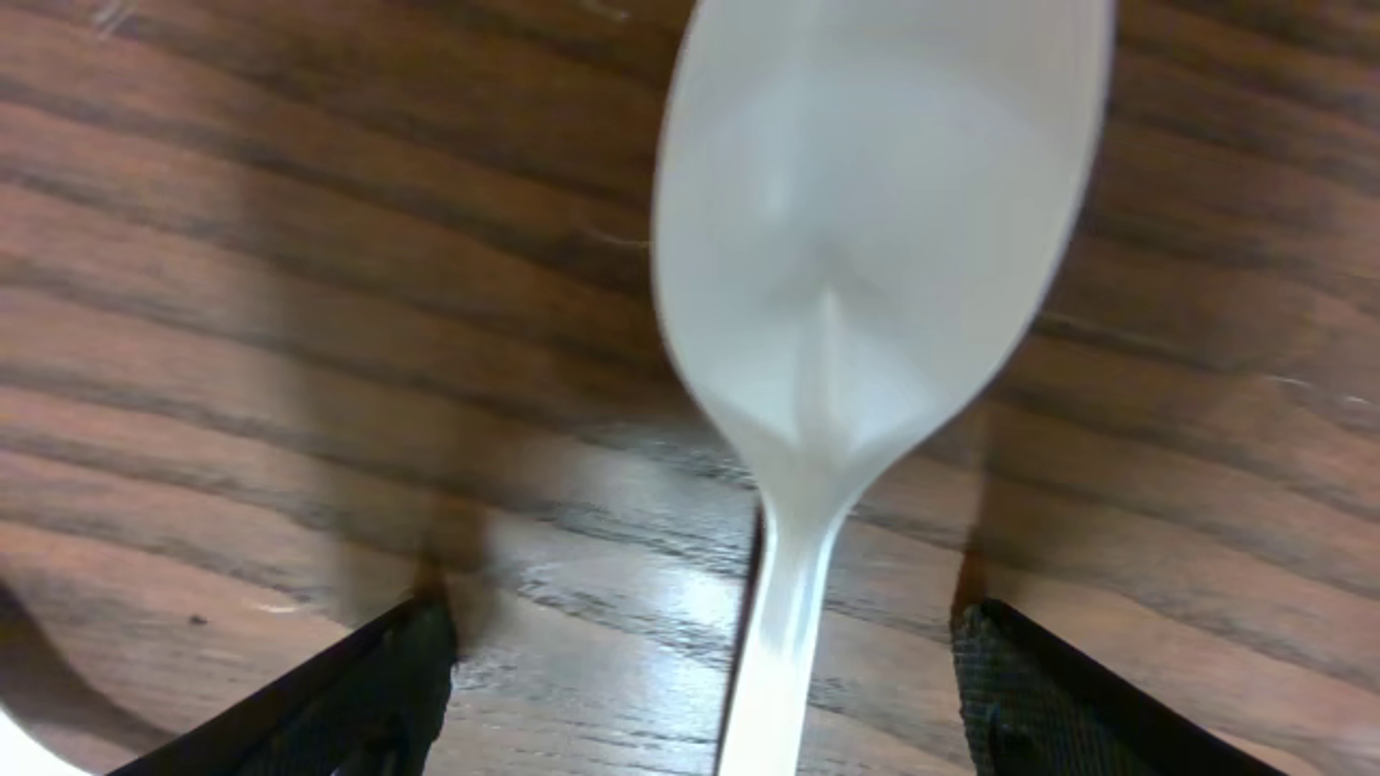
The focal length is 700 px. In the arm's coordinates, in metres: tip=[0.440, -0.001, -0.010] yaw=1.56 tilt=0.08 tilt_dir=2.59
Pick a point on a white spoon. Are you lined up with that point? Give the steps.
White spoon: pixel (878, 136)
Going straight down, the gripper lands at: (688, 633)
Gap right in the image ≈ 0.017 m
Gap up in the image ≈ 0.064 m
Image right, in the arm's axes = (cos(yaw), sin(yaw)) = (cos(1.56), sin(1.56)) = (0.011, 1.000)
Image up, in the arm's axes = (-sin(yaw), cos(yaw)) = (-1.000, 0.011)
Move = gap right · image right + gap up · image up = 0.017 · (0.011, 1.000) + 0.064 · (-1.000, 0.011) = (-0.064, 0.018) m
New position = tip + move = (0.440, -0.001) + (-0.064, 0.018) = (0.376, 0.017) m
Distance to move = √((-0.064)² + 0.018²) = 0.066 m
Lined up (within 0.02 m)? 0.066 ≥ 0.02, so no
